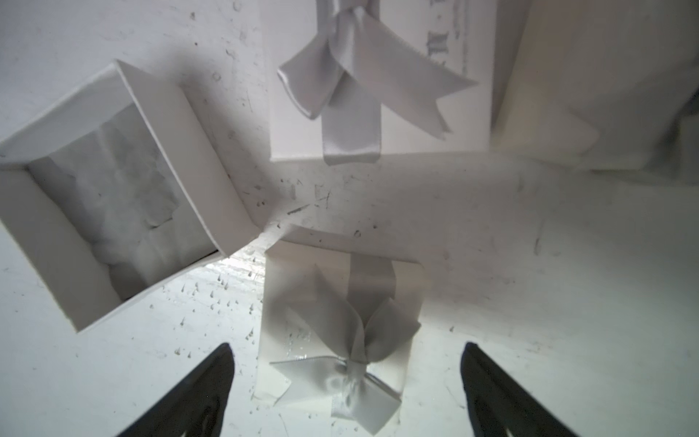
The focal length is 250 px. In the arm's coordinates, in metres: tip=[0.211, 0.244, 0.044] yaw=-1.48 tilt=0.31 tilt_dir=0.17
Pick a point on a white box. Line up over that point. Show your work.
White box: at (86, 290)
Going straight down, the gripper lands at: (349, 337)
Offset right in the picture ≈ -0.113 m
Offset up in the picture ≈ 0.018 m
Picture right, in the arm's axes = (cos(yaw), sin(yaw)) = (cos(-1.48), sin(-1.48)) = (0.091, -0.996)
Picture up, in the arm's axes = (-sin(yaw), cos(yaw)) = (0.996, 0.091)
Move = offset right * picture right + offset up * picture up = -0.113 * (0.091, -0.996) + 0.018 * (0.996, 0.091) = (0.008, 0.114) m
Goal = tip + move = (0.211, 0.244) + (0.008, 0.114) = (0.219, 0.358) m
Distance to move = sqrt(0.008^2 + 0.114^2) = 0.114 m
Lined up before moving (within 0.02 m)? 0.114 >= 0.02, so no
